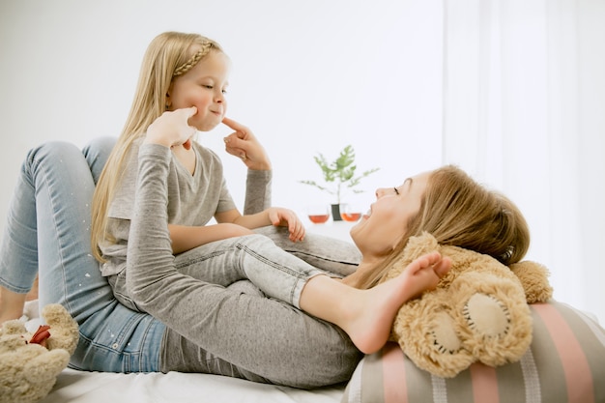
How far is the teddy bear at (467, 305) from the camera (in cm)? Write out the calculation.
Edge pixels: (380, 279), (548, 279)
Physical size ~ 24.2 cm
Size in pixels = 548 - 380 = 168 px
Focal length ~ 460 px
Depth = focal length * physical size / size in pixels = 460 * 24.2 / 168 = 66.3 cm
